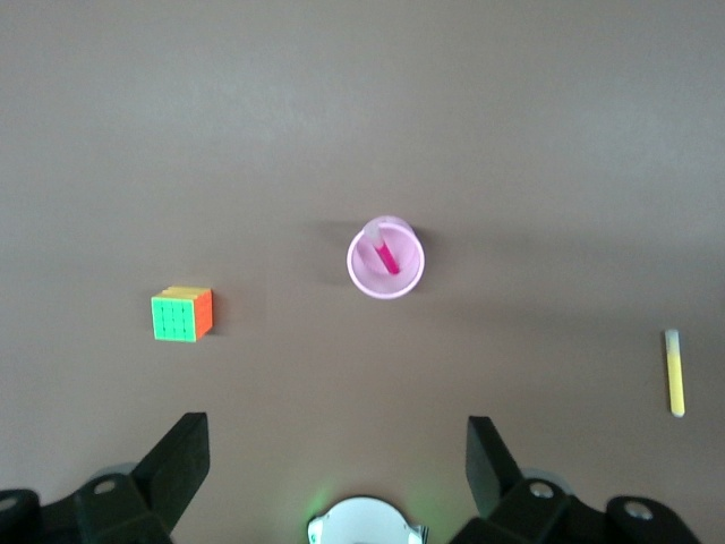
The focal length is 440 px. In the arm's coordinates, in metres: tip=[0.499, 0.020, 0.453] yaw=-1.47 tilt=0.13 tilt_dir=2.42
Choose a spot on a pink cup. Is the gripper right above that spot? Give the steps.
Pink cup: pixel (370, 277)
Spot straight below the gripper: (389, 266)
Offset right in the image ≈ -0.023 m
Offset up in the image ≈ -0.014 m
Image right, in the arm's axes = (cos(yaw), sin(yaw)) = (cos(-1.47), sin(-1.47)) = (0.101, -0.995)
Image up, in the arm's axes = (-sin(yaw), cos(yaw)) = (0.995, 0.101)
Move = offset right × image right + offset up × image up = -0.023 × (0.101, -0.995) + (-0.014) × (0.995, 0.101) = (-0.016, 0.021) m
New position = tip + move = (0.499, 0.020) + (-0.016, 0.021) = (0.483, 0.041) m
Distance to move = √((-0.016)² + 0.021²) = 0.026 m
Lined up (within 0.02 m)? 0.026 ≥ 0.02, so no
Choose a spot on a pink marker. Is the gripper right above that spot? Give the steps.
Pink marker: pixel (370, 229)
Spot straight below the gripper: (389, 266)
Offset right in the image ≈ -0.017 m
Offset up in the image ≈ 0.054 m
Image right, in the arm's axes = (cos(yaw), sin(yaw)) = (cos(-1.47), sin(-1.47)) = (0.101, -0.995)
Image up, in the arm's axes = (-sin(yaw), cos(yaw)) = (0.995, 0.101)
Move = offset right × image right + offset up × image up = -0.017 × (0.101, -0.995) + 0.054 × (0.995, 0.101) = (0.052, 0.022) m
New position = tip + move = (0.499, 0.020) + (0.052, 0.022) = (0.551, 0.042) m
Distance to move = √(0.052² + 0.022²) = 0.056 m
Lined up (within 0.02 m)? 0.056 ≥ 0.02, so no
